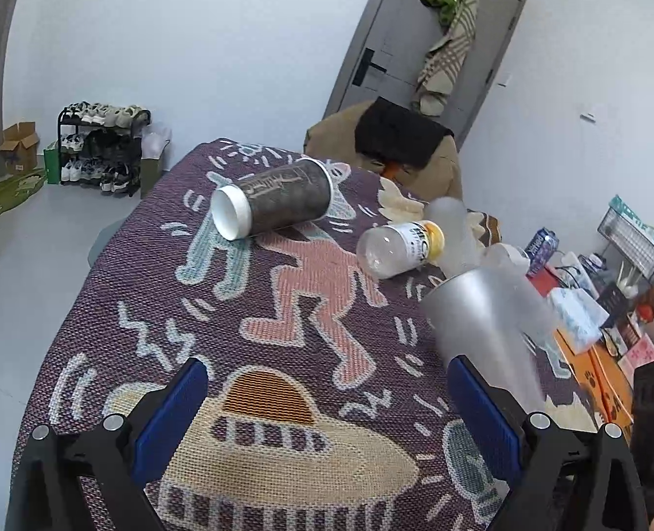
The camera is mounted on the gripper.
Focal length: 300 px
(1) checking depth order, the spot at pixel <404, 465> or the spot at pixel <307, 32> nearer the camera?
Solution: The spot at pixel <404, 465>
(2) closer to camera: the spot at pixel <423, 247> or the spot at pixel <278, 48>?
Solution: The spot at pixel <423, 247>
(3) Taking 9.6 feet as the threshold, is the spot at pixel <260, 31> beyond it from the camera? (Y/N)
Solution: N
